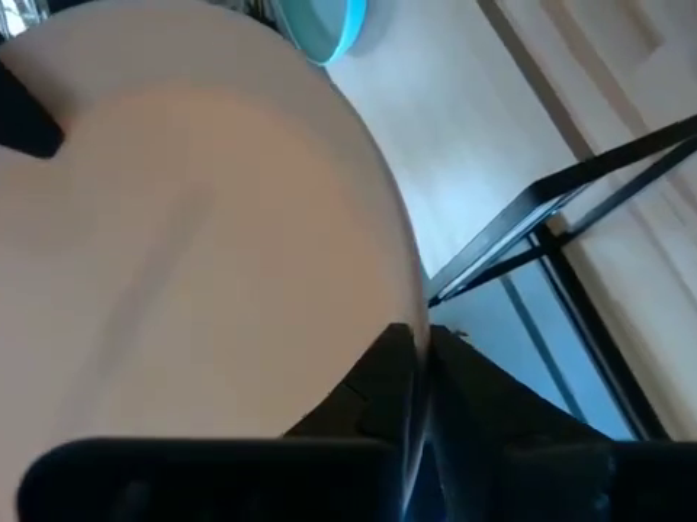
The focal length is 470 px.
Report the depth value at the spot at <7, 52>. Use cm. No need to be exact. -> 14 centimetres
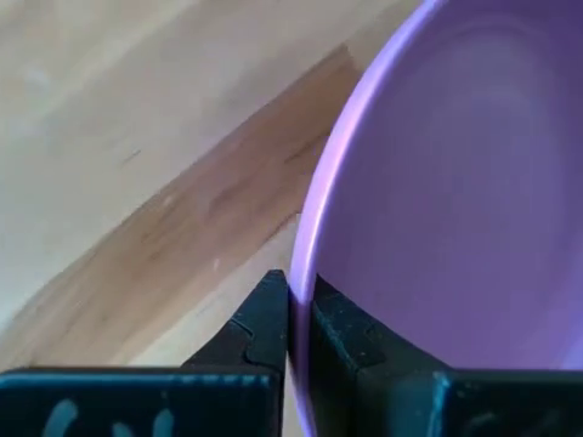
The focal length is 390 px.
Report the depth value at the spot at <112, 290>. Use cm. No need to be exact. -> 14 centimetres
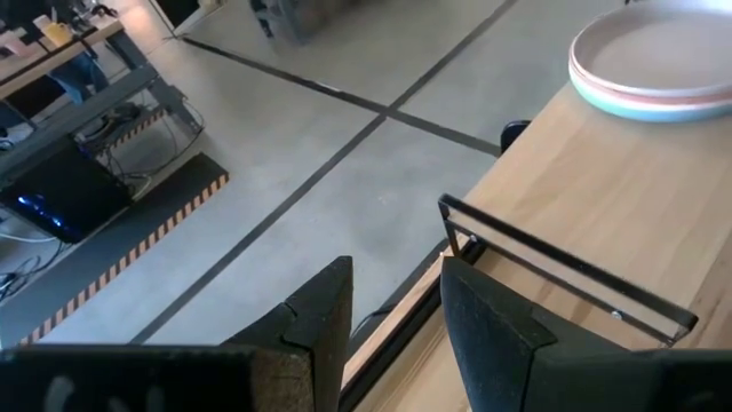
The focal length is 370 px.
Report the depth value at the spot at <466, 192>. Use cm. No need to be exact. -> 173 centimetres
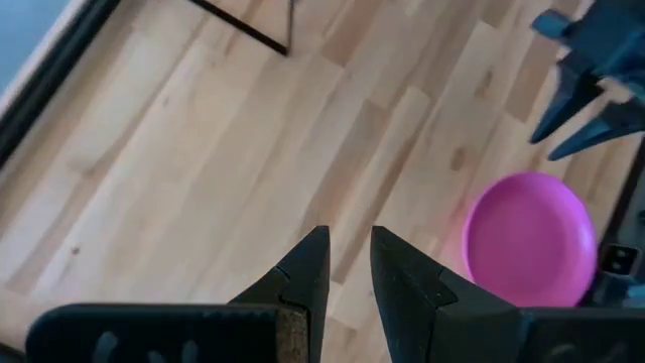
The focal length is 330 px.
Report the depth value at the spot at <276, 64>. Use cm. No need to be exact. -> 42 centimetres
